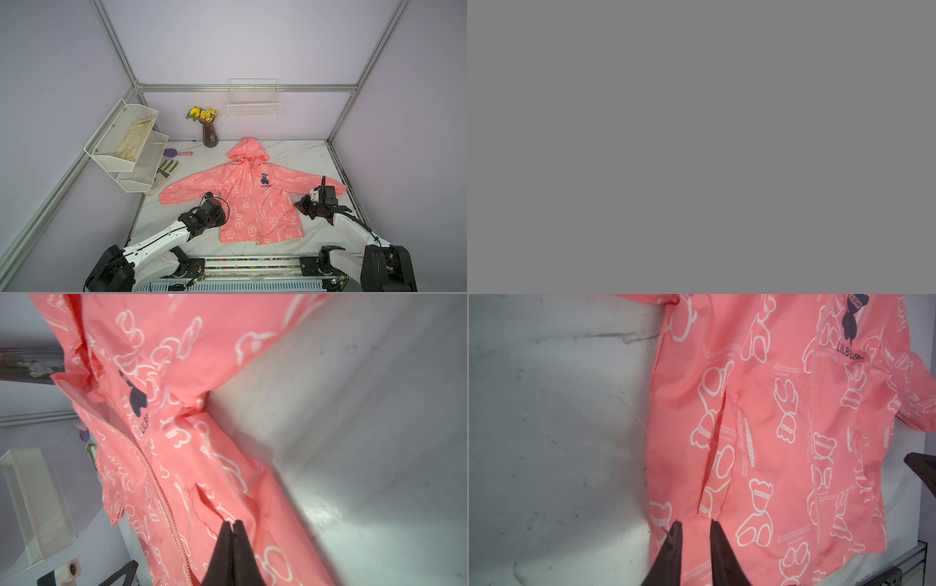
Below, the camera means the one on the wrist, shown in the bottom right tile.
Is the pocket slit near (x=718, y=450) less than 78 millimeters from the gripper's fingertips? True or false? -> true
